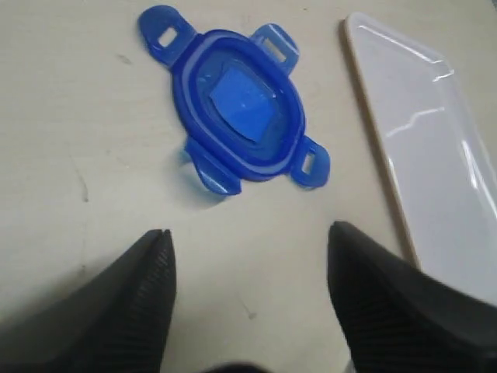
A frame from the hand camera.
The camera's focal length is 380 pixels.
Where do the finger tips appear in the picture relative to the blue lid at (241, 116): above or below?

below

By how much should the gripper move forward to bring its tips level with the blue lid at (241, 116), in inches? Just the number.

4.1

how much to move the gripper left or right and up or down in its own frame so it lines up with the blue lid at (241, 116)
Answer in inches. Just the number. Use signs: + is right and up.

[-0.2, 1.0]

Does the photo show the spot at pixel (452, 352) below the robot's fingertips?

yes

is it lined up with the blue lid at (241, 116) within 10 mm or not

no

